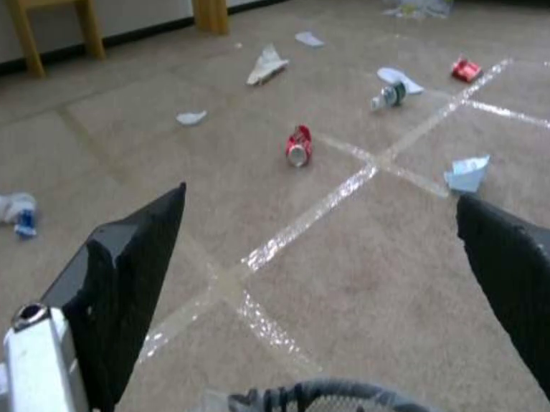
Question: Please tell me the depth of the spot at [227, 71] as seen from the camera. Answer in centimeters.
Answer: Roughly 174.8 centimeters

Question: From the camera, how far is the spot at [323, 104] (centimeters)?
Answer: Roughly 135.4 centimeters

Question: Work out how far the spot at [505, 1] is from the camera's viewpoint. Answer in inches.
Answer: Roughly 99.1 inches

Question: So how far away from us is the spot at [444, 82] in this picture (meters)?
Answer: Roughly 1.422 meters

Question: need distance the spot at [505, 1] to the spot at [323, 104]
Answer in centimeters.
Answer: Roughly 211.6 centimeters

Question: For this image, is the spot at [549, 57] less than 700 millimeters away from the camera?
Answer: No

